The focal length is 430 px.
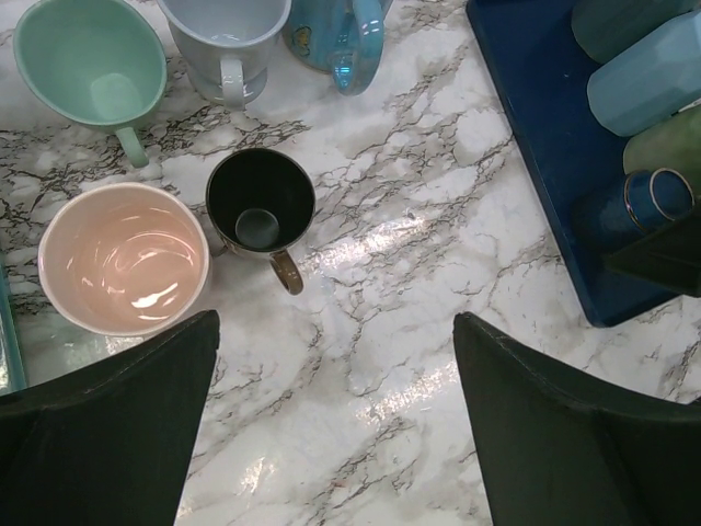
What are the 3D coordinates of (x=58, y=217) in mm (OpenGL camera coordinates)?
(-159, 27, -229)

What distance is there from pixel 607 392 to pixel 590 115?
18.58 inches

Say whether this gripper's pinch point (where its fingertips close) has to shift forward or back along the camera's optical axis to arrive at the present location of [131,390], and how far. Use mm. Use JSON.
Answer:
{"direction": "back", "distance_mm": 57}

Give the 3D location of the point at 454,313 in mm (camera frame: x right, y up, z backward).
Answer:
(90, -41, -382)

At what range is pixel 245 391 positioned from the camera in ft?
1.075

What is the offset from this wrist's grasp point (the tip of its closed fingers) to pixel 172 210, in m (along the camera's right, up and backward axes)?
(-0.106, 0.054, -0.116)

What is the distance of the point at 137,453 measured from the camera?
95mm

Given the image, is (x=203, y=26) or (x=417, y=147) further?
(x=417, y=147)

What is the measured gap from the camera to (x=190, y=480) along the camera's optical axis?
0.309 metres

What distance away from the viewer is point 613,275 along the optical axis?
1.415ft

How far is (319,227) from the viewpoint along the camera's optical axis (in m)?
0.362

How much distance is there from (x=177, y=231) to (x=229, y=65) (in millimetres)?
120

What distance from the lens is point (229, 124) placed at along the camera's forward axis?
0.355 meters

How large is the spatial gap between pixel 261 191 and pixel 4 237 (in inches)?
7.20

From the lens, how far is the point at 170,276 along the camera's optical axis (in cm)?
32.4

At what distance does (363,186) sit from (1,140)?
27.4cm

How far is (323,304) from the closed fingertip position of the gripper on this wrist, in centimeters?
20.5

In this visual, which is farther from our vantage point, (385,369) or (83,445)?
(385,369)

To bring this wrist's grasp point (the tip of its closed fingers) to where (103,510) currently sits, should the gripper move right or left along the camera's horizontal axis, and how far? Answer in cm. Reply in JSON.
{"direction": "left", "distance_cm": 4.2}

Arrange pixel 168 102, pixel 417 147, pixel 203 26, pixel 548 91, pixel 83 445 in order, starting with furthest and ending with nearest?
1. pixel 548 91
2. pixel 417 147
3. pixel 168 102
4. pixel 203 26
5. pixel 83 445

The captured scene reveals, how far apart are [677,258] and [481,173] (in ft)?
0.570

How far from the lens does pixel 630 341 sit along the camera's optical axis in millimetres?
428

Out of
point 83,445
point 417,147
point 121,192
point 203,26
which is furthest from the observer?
point 417,147

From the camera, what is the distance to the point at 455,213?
0.398 metres

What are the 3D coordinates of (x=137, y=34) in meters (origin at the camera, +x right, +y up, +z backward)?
(-0.151, 0.163, -0.297)

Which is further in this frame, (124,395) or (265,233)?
(265,233)

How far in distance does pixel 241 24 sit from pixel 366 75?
0.103 meters
